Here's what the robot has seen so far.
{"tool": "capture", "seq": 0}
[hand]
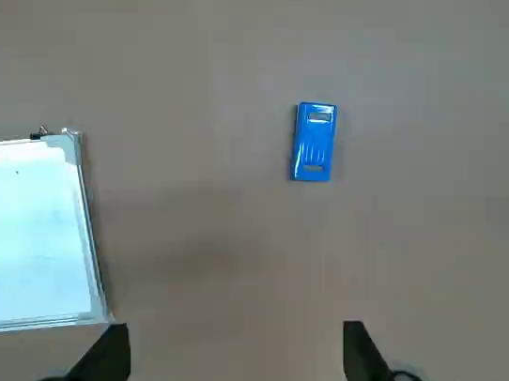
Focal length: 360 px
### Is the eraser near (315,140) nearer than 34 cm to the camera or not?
no

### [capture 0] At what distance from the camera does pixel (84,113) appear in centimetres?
I'd say 53.7 cm.

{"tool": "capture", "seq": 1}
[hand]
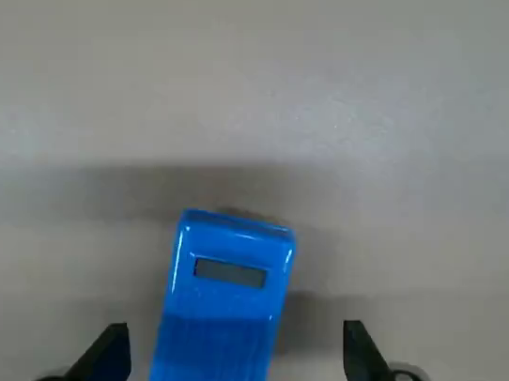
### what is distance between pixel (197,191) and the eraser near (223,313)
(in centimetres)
About 6.1 cm apart.

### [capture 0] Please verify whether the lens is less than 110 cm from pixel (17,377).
yes

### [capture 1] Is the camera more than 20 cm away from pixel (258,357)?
no

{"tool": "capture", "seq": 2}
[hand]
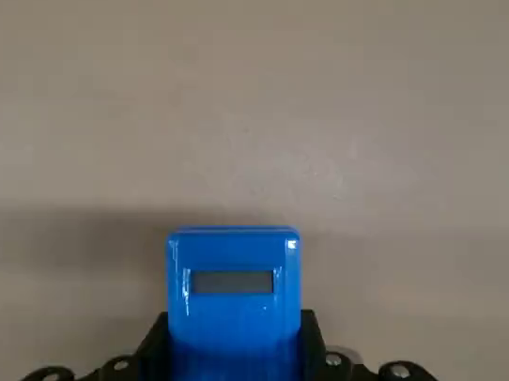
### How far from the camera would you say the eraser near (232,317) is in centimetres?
Its depth is about 12.9 cm.

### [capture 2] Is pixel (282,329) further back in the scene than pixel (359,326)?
no

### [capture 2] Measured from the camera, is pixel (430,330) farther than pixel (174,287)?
yes

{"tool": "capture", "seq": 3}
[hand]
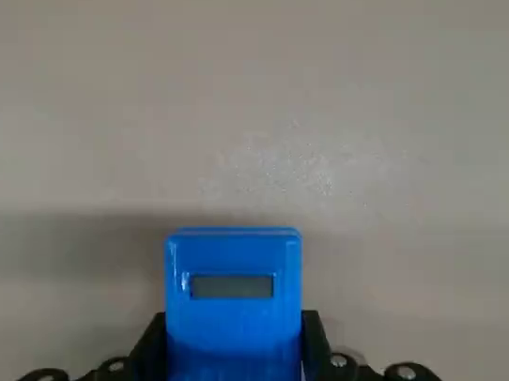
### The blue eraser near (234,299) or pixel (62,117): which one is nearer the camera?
The blue eraser near (234,299), I think.

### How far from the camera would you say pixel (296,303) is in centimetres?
Somewhere near 13.2 cm.

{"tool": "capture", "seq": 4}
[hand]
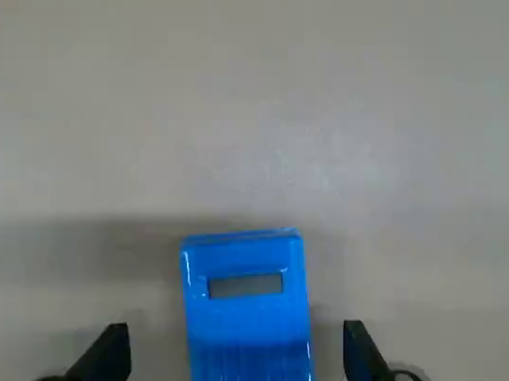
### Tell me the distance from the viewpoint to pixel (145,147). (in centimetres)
It's 17.8 cm away.

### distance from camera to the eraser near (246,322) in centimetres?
Somewhere near 14.7 cm.

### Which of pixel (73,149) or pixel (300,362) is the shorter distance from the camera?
It's pixel (300,362).

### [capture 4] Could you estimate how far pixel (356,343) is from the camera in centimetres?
Roughly 11.9 cm from the viewpoint.

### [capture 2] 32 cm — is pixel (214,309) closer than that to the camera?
yes

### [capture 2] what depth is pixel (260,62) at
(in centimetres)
I'd say 19.0 cm.

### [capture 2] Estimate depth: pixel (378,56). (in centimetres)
About 19.5 cm from the camera.

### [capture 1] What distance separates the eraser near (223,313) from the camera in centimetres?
It's roughly 15.4 cm from the lens.

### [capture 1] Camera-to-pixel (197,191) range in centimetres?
The camera is 18.3 cm from pixel (197,191).

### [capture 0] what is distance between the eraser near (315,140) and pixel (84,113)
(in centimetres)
Just about 33.9 cm.

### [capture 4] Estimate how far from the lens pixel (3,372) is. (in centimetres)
17.2 cm.

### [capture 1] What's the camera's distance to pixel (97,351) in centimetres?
Maybe 11.8 cm.

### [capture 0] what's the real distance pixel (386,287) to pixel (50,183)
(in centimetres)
About 53.8 cm, straight-line.

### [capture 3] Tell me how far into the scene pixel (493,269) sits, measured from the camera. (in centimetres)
Around 18.0 cm.

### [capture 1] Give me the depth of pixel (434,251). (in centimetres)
Somewhere near 18.2 cm.

